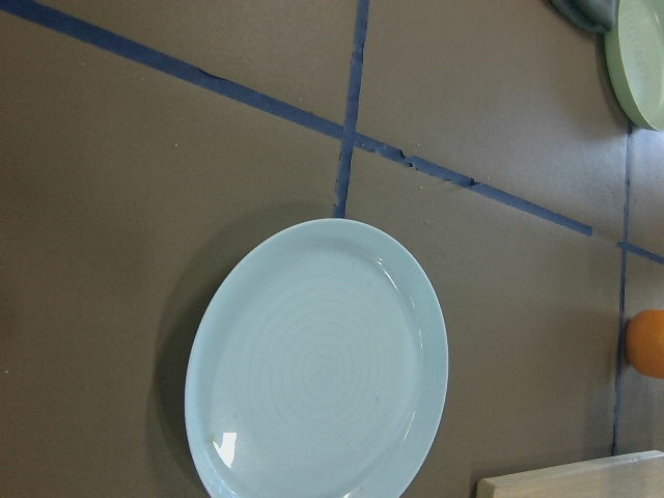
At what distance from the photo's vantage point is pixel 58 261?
22.1 centimetres

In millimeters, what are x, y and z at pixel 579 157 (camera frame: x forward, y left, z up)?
(495, -253, 97)

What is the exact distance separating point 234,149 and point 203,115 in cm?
2.5

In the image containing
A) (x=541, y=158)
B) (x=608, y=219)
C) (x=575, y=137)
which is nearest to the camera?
(x=541, y=158)

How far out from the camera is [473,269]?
39.2cm

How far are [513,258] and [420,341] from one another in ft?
0.45

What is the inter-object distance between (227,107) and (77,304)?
0.13 m

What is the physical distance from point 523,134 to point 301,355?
11.63 inches

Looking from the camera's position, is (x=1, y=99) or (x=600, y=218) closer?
(x=1, y=99)

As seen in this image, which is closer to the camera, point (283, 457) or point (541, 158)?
point (283, 457)

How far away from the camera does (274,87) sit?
0.29m

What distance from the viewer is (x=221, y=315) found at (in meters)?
0.26

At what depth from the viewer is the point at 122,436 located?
0.23 m

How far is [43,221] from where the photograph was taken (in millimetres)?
218

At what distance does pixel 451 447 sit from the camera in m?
0.37

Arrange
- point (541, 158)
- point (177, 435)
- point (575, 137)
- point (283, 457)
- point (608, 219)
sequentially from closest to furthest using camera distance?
point (177, 435)
point (283, 457)
point (541, 158)
point (575, 137)
point (608, 219)

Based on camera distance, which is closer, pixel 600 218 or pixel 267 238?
pixel 267 238

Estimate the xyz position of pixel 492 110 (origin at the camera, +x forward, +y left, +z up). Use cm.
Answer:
(41.3, -13.7, 12.1)

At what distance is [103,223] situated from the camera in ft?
0.76

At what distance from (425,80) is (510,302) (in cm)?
20.1

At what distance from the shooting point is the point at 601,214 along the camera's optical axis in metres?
0.52

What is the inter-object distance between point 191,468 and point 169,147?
16.9 cm

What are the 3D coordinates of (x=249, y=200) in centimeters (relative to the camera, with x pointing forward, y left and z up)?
(27.8, 4.8, 2.9)
